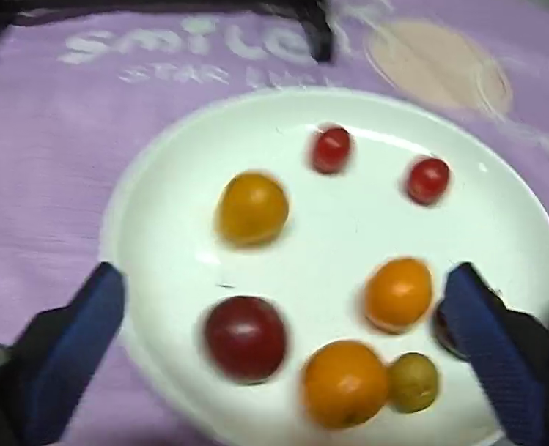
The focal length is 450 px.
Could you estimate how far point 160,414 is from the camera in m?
0.189

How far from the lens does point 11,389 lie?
0.222 ft

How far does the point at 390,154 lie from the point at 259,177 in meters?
0.115

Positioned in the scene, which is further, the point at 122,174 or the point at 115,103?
the point at 115,103

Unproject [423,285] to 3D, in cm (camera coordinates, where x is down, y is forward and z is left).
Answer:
(3.1, 20.5, -7.0)

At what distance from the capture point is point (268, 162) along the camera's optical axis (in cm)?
29.3

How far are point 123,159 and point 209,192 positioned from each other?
0.067 meters

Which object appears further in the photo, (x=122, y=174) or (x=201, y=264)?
(x=122, y=174)

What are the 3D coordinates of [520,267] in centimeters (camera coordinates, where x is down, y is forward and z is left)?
(3.2, 24.6, -14.8)

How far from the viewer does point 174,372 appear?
0.597 ft

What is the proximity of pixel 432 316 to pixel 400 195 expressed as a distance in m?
0.093

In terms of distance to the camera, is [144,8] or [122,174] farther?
[144,8]

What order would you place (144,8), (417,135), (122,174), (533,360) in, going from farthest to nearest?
(144,8) > (417,135) > (122,174) > (533,360)

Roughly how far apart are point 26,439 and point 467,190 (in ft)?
0.956

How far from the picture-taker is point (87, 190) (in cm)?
26.5

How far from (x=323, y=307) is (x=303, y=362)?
0.034 metres

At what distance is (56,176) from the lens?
0.268m

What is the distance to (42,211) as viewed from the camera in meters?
0.249

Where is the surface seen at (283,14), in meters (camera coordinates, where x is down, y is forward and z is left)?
(-0.223, 0.448, -0.009)

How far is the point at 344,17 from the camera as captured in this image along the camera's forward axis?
18.21 inches

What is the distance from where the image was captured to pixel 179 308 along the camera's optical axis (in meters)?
0.222

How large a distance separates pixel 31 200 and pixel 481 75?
41.6 centimetres

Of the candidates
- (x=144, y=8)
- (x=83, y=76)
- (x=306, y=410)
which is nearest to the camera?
(x=306, y=410)
